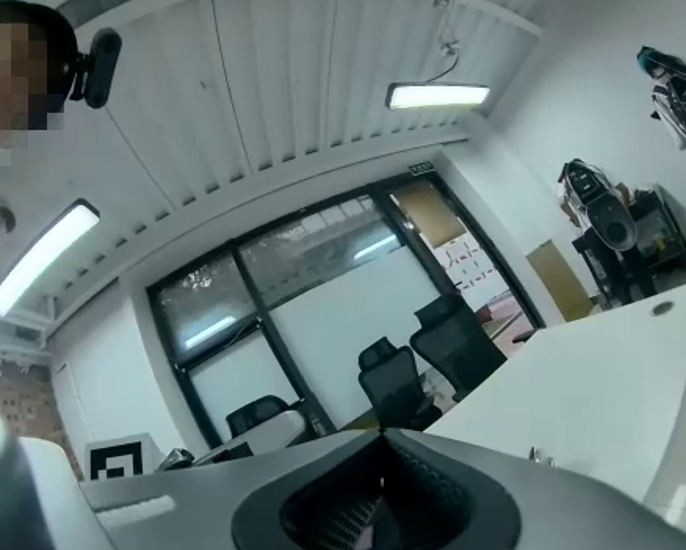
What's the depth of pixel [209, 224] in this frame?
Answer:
~200.6 cm
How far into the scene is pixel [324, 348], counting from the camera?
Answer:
~194.9 cm
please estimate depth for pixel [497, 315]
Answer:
~217.0 cm
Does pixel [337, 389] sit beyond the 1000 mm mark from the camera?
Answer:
yes
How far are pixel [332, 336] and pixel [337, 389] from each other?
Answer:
~45.8 cm
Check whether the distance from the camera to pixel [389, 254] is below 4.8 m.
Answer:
yes
